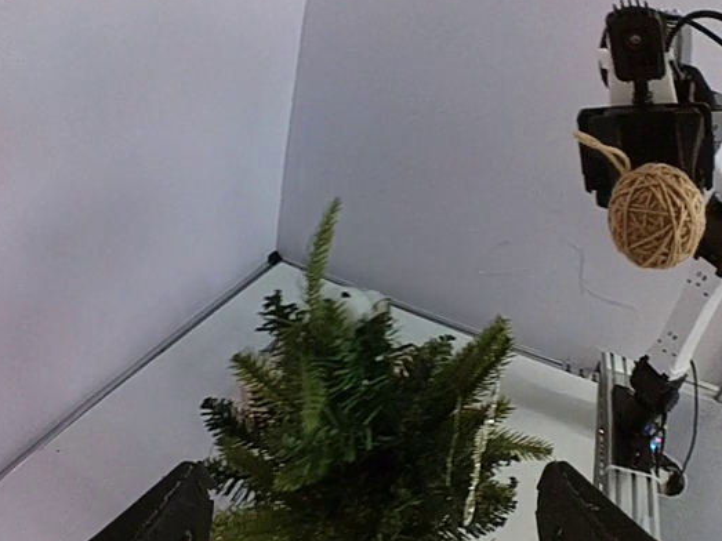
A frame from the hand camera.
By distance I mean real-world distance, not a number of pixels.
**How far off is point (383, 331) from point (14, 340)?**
19.2 inches

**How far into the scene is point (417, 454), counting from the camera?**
9.7 inches

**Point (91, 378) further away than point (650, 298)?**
no

